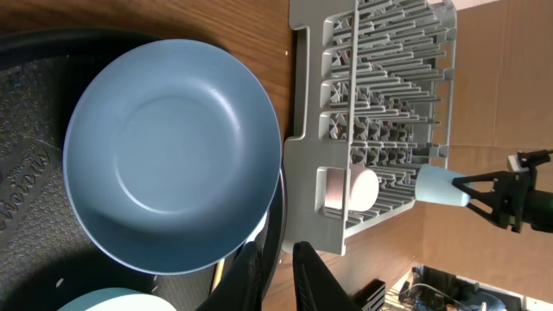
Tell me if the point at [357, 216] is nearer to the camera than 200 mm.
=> No.
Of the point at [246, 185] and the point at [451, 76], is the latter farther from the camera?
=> Yes.
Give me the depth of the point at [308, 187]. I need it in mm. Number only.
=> 372
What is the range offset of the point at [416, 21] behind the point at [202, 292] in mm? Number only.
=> 296
